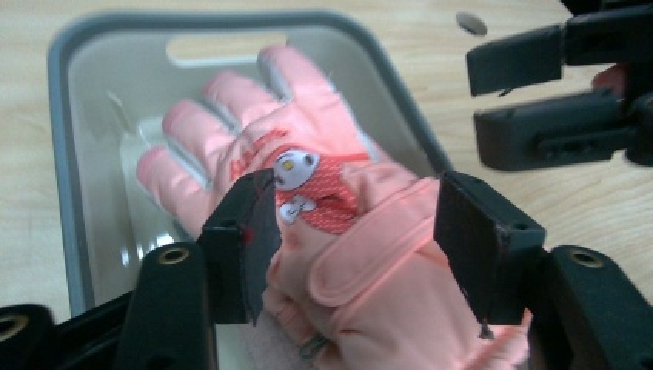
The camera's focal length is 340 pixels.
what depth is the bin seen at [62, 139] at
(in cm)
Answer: approximately 15.0 cm
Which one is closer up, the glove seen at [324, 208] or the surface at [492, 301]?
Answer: the surface at [492, 301]
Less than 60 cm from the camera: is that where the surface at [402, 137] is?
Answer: yes
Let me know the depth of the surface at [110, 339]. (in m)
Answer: approximately 0.061 m
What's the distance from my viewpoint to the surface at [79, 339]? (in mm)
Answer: approximately 60 mm
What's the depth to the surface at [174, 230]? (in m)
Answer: approximately 0.224 m
